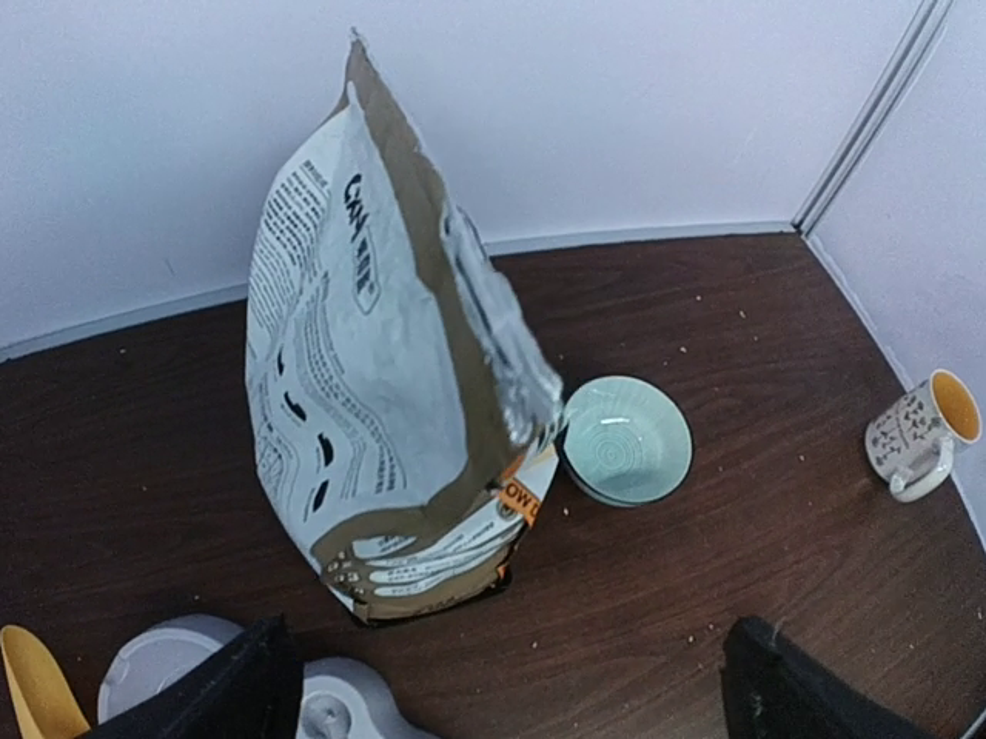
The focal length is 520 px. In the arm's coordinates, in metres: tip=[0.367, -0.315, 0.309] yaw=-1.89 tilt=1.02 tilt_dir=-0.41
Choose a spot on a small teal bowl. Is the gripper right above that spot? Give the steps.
Small teal bowl: at (627, 438)
Where the gripper would land: (449, 680)
Error right in the image ≈ 0.139 m
Error up in the image ≈ 0.197 m
Image right, in the arm's axes = (cos(yaw), sin(yaw)) = (cos(-1.89), sin(-1.89)) = (-0.314, -0.949)
Image up, in the arm's axes = (-sin(yaw), cos(yaw)) = (0.949, -0.314)
Move = error right · image right + error up · image up = 0.139 · (-0.314, -0.949) + 0.197 · (0.949, -0.314) = (0.143, -0.194) m
Goal = tip + move = (0.367, -0.315) + (0.143, -0.194) = (0.510, -0.509) m
Length of the move = √(0.143² + (-0.194)²) = 0.241 m
Lined up (within 0.02 m)? 0.241 ≥ 0.02, so no
